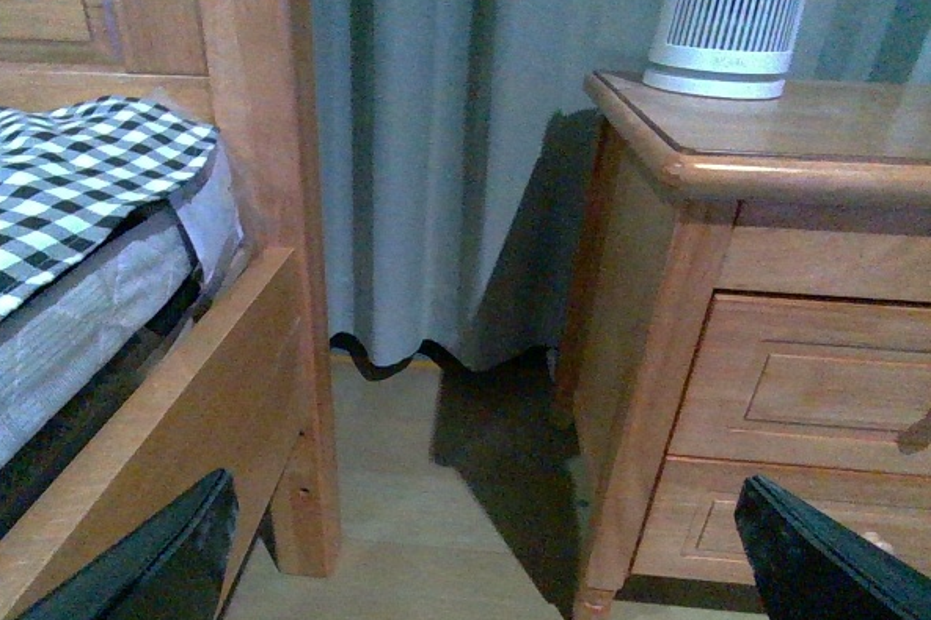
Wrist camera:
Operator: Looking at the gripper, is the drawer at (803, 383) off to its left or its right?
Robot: right
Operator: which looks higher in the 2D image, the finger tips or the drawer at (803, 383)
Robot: the drawer at (803, 383)
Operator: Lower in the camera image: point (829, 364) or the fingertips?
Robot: the fingertips
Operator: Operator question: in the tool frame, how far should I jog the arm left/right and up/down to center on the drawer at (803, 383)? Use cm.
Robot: right by 26.3 and down by 16.7
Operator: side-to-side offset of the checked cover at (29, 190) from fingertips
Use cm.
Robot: left by 18.8
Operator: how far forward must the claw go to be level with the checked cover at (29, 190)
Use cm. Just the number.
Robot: 20.5
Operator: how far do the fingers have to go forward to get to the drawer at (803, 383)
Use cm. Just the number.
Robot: 30.5
